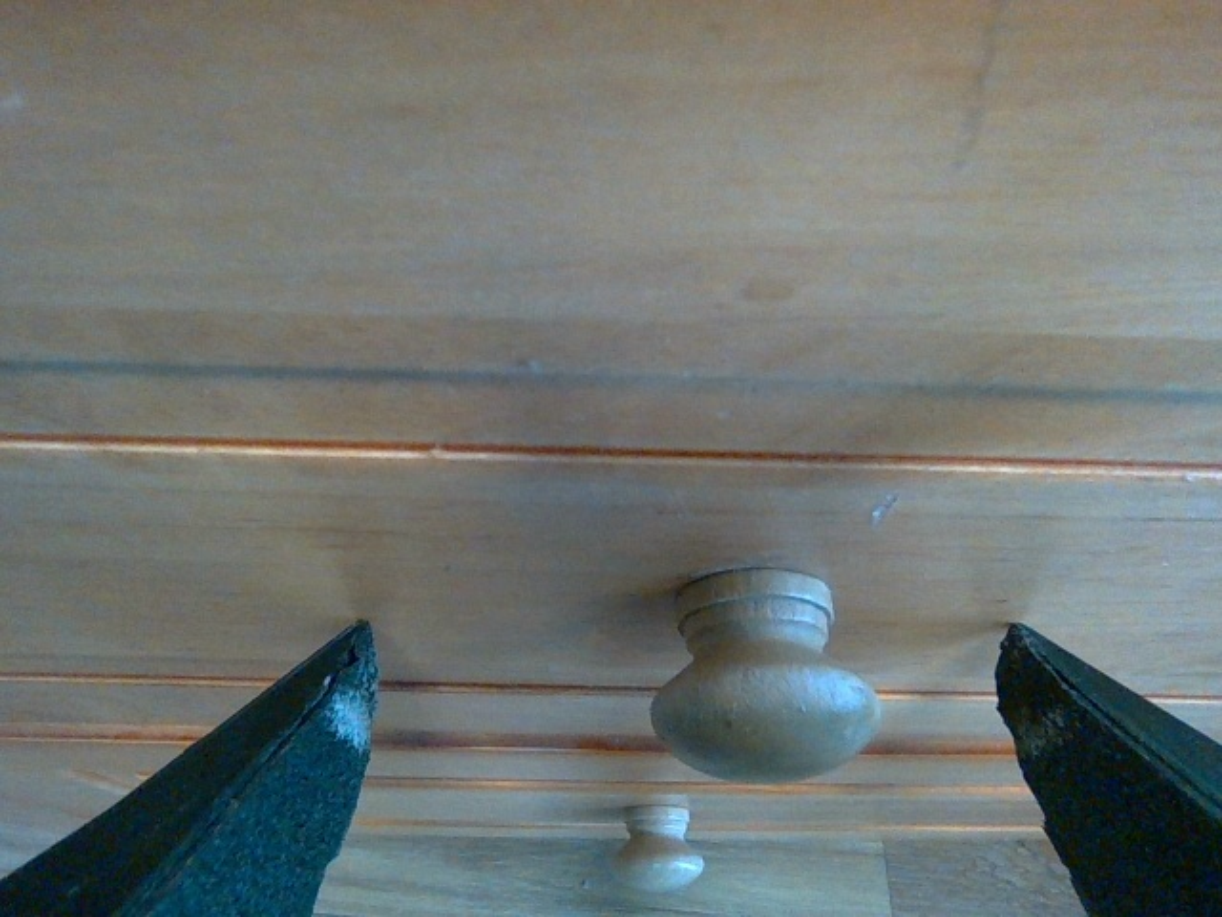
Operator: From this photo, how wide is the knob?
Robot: Probably around 1.9 cm.
